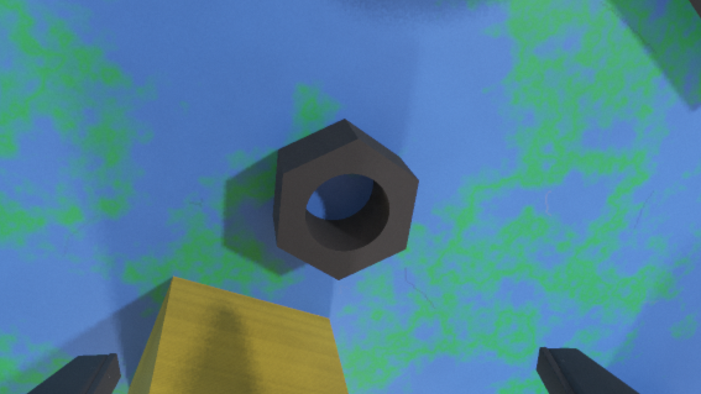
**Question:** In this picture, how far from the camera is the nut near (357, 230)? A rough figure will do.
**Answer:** 16 cm

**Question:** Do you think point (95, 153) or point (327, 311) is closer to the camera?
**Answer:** Point (95, 153)

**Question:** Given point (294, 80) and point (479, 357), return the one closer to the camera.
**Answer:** Point (294, 80)

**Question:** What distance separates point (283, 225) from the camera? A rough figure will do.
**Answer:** 15 cm

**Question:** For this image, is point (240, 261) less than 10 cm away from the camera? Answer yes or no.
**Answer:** No

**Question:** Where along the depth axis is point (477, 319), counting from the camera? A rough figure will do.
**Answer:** 20 cm

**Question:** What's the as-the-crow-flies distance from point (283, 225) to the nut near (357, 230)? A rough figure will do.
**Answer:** 3 cm

